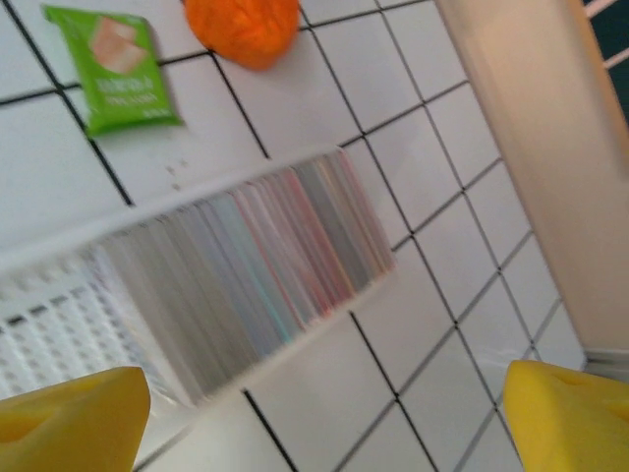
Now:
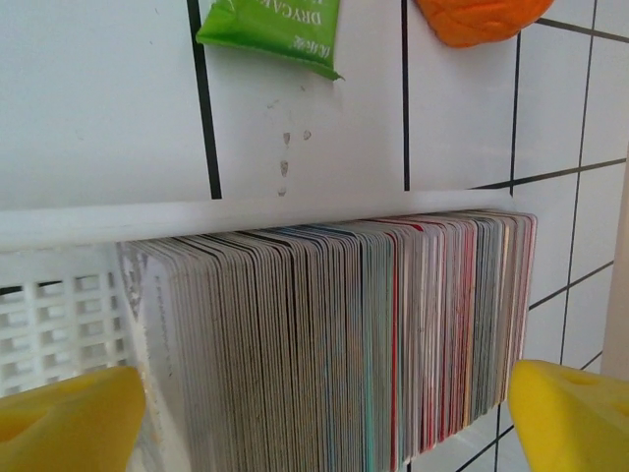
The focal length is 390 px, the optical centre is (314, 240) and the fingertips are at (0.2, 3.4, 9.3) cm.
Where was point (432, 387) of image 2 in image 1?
[308, 271]
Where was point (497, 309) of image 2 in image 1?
[341, 213]
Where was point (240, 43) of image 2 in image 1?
[113, 129]
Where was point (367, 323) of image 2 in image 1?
[234, 243]
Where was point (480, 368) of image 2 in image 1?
[345, 252]
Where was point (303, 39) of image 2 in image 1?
[147, 111]
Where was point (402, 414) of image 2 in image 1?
[291, 292]
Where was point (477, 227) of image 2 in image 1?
[294, 170]
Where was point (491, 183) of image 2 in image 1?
[345, 140]
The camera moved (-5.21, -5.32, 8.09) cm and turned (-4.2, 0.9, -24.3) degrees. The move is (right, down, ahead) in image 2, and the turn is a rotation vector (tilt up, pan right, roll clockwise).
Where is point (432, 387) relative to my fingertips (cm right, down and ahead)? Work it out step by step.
Same point in image 1: (308, 271)
Lens distortion: small
Corrected for the turn = (308, 271) rotated by (4.2, -0.9, 24.3) degrees = (296, 237)
Disparity in y = 237 − 387 = -150 px
Pixels from centre = 237 − 240 = -3 px
Depth = (focal length × move down − pixels from centre × move ahead) ÷ disparity = (390 × (-5.32) − (-3) × 8.09) ÷ (-150) = (-2074.8 − (-24.27)) ÷ (-150) = -2050.53 ÷ (-150) = 13.7 cm
Right of the camera = (x − centre x) × depth ÷ focal length = (432 − 314) × 13.7 ÷ 390 = 4.1 cm
Down from the camera = (y − centre y) × depth ÷ focal length = (387 − 240) × 13.7 ÷ 390 = 5.2 cm
Offset = (right, down, depth) − fingertips = (4.1, 5.2, 13.7) − (0.2, 3.4, 9.3) = (3.9, 1.8, 4.4) cm
If I closed now, would that point be between the fingertips? no
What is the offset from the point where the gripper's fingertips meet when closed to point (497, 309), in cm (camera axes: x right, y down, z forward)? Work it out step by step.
Same point in image 1: (341, 213)
Lens distortion: small
Corrected for the turn = (341, 213) rotated by (4.2, -0.9, 24.3) degrees = (350, 197)
Disparity in x = 350 − 497 = -147 px
Pixels from centre = 350 − 314 = 36 px
Depth = (focal length × move right − pixels from centre × move ahead) ÷ disparity = (390 × (-5.21) − 36 × 8.09) ÷ (-147) = (-2031.9 − 291.24) ÷ (-147) = -2323.14 ÷ (-147) = 15.8 cm
Right of the camera = (x − centre x) × depth ÷ focal length = (497 − 314) × 15.8 ÷ 390 = 7.4 cm
Down from the camera = (y − centre y) × depth ÷ focal length = (309 − 240) × 15.8 ÷ 390 = 2.8 cm
Offset = (right, down, depth) − fingertips = (7.4, 2.8, 15.8) − (0.2, 3.4, 9.3) = (7.2, -0.6, 6.5) cm
If I closed now, would that point be between the fingertips? no
